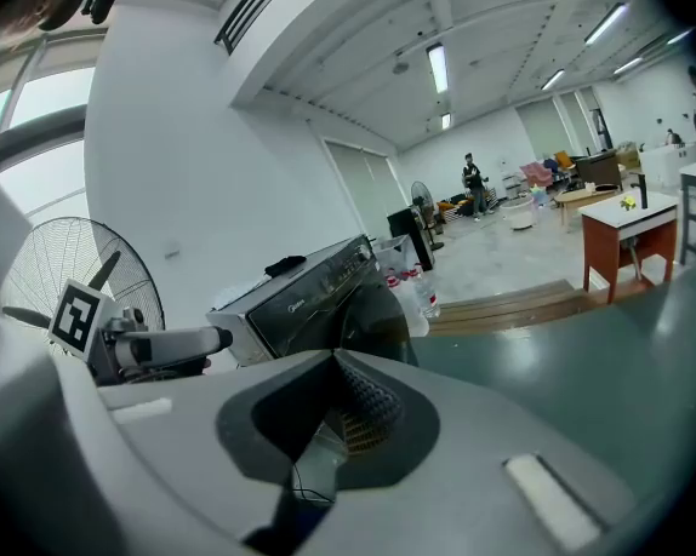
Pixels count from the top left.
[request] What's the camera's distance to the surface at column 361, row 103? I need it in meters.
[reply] 2.20 meters
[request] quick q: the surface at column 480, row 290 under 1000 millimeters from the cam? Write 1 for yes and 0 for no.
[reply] 0
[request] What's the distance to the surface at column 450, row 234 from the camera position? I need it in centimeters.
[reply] 407 centimeters
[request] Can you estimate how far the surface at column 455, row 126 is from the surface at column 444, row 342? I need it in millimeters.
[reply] 6379 millimeters
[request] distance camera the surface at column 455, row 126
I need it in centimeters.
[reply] 408 centimeters
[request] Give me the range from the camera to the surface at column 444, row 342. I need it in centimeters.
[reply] 111 centimeters
